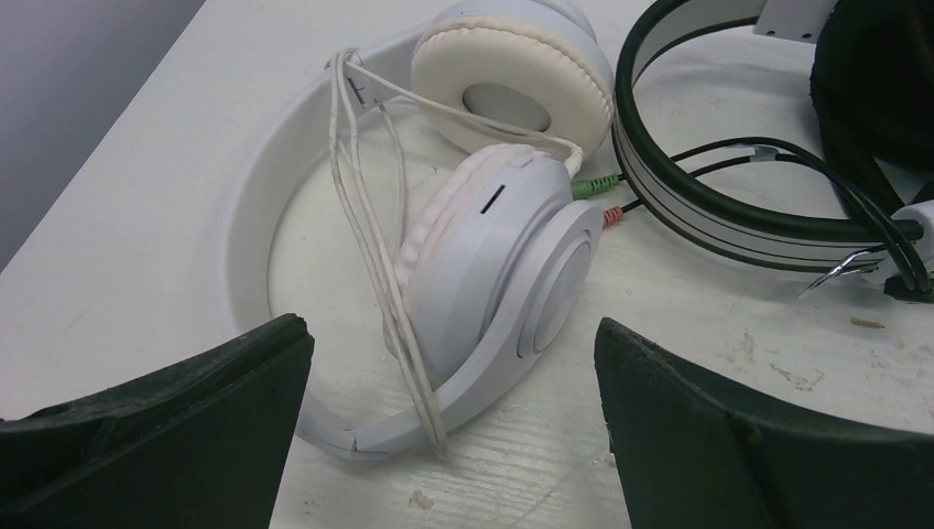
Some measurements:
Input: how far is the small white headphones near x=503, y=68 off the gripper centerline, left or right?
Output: 1.9 cm to the right
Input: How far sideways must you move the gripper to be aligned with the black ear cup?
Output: 17.9 cm to the right
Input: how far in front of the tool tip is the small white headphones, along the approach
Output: Approximately 9.4 cm
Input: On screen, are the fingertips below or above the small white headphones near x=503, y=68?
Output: Below
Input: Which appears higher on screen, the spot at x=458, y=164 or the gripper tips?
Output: The spot at x=458, y=164
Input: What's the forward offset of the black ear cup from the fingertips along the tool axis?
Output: Approximately 11.4 cm
